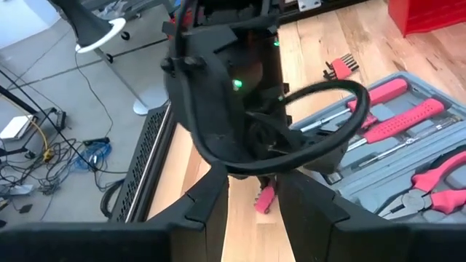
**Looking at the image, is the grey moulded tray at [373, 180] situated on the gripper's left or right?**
Right

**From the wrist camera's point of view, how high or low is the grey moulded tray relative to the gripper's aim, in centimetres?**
Down 9.1 cm

